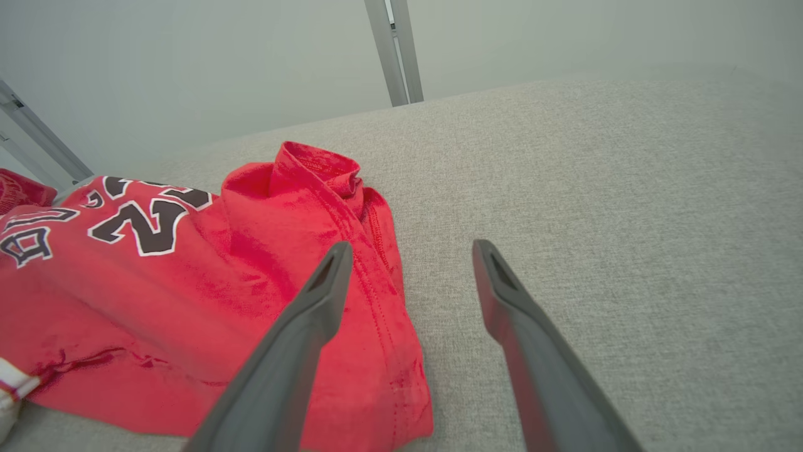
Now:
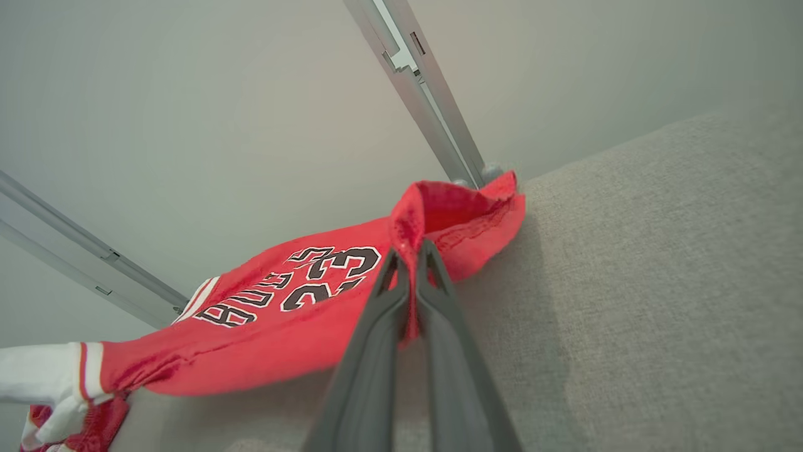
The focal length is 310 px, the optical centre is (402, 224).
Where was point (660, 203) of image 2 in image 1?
[518, 102]
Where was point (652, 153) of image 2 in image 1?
[527, 83]
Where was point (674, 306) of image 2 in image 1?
[504, 137]
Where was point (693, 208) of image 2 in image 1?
[533, 104]
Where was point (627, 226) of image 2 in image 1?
[496, 109]
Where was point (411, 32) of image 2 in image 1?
out of view
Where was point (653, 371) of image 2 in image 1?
[482, 157]
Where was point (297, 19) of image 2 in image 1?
out of view
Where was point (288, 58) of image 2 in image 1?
out of view
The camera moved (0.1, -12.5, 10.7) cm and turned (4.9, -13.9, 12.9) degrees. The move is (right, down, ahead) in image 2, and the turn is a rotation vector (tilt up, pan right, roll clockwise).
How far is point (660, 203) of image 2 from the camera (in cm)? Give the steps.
In image 1: (518, 102)
Lens distortion: small
Without the rotation = (518, 102) rotated by (-4.9, 13.9, -12.9) degrees = (576, 86)
Disparity in y = 86 − 203 = -117 px
Pixels from centre = 86 − 224 = -138 px
Depth = (focal length × move down − pixels from centre × move ahead) ÷ disparity = (310 × (-12.5) − (-138) × 10.7) ÷ (-117) = (-3875 − (-1476.6)) ÷ (-117) = -2398.4 ÷ (-117) = 20.5 cm
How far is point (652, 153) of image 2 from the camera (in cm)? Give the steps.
In image 1: (527, 83)
Lens distortion: small
Without the rotation = (527, 83) rotated by (-4.9, 13.9, -12.9) degrees = (581, 64)
Disparity in y = 64 − 153 = -89 px
Pixels from centre = 64 − 224 = -160 px
Depth = (focal length × move down − pixels from centre × move ahead) ÷ disparity = (310 × (-12.5) − (-160) × 10.7) ÷ (-89) = (-3875 − (-1712)) ÷ (-89) = -2163 ÷ (-89) = 24.3 cm
